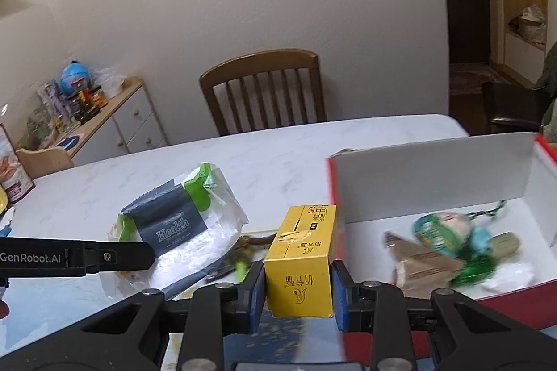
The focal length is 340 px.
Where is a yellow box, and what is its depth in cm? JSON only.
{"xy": [296, 261], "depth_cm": 13.0}
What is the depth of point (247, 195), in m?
0.540
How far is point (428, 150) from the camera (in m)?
0.373
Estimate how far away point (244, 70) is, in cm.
115.8
